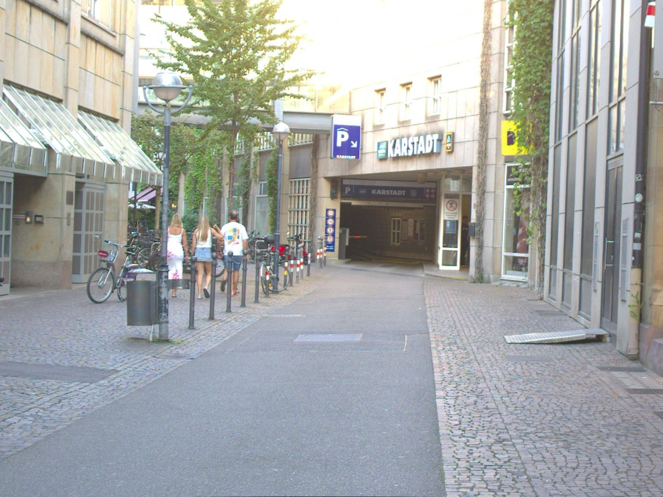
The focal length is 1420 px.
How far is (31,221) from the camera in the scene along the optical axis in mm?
29185

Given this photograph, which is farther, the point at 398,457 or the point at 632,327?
the point at 632,327

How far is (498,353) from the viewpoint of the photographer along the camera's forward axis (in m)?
16.8

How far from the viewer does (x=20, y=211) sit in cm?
2641

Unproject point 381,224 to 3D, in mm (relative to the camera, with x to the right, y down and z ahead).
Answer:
(2249, -1063, 63367)

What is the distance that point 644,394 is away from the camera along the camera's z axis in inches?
511

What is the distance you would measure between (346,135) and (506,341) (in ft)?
100.0

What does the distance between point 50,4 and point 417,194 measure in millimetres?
28147

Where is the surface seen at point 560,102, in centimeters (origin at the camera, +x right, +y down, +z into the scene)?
(477, -303, 2959)

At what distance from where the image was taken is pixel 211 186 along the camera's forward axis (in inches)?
2886

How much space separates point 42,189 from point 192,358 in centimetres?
1355

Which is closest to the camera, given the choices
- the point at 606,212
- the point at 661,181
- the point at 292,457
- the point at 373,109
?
the point at 292,457

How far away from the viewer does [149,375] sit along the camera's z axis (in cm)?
1454

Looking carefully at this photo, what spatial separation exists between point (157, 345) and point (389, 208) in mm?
45109

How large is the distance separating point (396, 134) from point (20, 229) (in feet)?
73.6

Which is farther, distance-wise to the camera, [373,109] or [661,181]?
[373,109]

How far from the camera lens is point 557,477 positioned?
8.62 m

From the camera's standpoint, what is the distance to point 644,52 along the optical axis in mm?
16873

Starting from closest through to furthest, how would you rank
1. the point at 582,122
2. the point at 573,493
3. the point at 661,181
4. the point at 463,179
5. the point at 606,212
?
the point at 573,493, the point at 661,181, the point at 606,212, the point at 582,122, the point at 463,179

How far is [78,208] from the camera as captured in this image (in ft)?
95.9

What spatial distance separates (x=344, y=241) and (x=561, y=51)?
80.3ft

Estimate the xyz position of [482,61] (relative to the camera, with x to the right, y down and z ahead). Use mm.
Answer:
(4310, -5307, 40524)

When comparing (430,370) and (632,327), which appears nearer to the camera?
(430,370)
